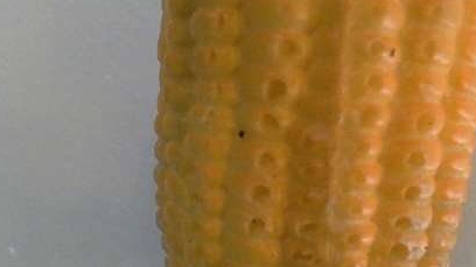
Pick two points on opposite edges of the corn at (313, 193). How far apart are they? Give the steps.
True size: about 4.4 cm
Opposite edges: (157, 188), (466, 198)
Size in pixels = sqrt((466 - 157)^2 + (198 - 188)^2) = 309 px
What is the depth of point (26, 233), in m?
0.123
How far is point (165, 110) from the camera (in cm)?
6.6
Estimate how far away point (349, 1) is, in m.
0.055
